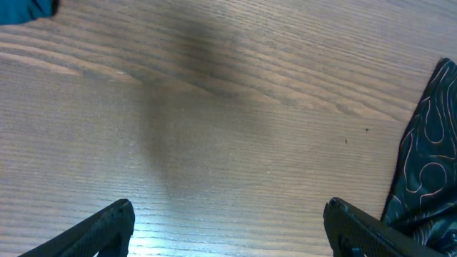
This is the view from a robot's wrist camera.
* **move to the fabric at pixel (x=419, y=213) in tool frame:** Right 0.252 m, down 0.164 m and forward 0.155 m.
